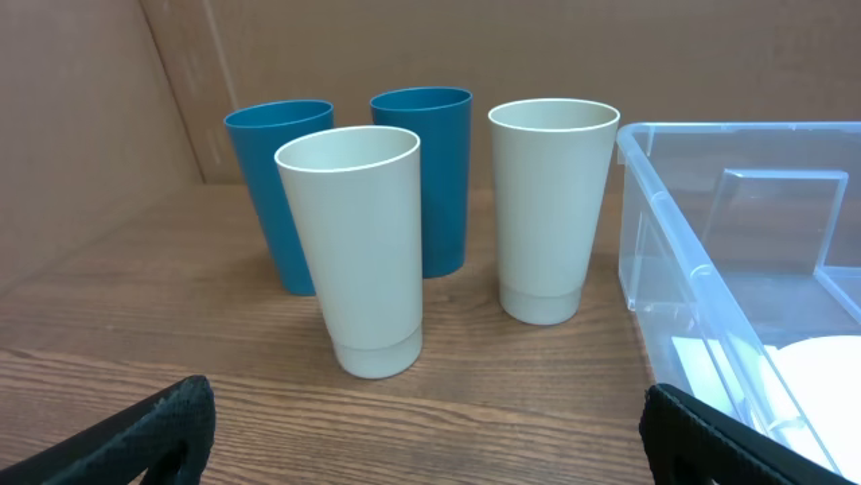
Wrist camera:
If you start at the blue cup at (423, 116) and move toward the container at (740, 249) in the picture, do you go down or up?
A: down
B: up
A
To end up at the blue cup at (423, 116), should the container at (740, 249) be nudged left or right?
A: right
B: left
B
